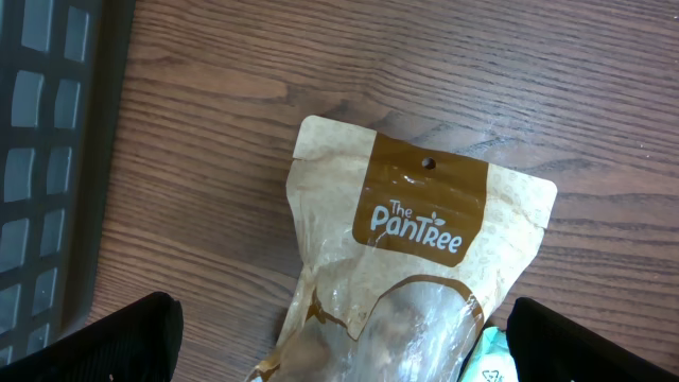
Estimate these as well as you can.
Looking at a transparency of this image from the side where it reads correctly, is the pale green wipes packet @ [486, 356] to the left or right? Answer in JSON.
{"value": "right"}

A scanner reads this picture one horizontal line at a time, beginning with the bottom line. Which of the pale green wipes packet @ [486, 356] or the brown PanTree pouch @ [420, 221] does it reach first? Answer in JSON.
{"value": "the pale green wipes packet"}

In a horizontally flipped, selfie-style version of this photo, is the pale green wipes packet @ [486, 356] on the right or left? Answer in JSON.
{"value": "left"}

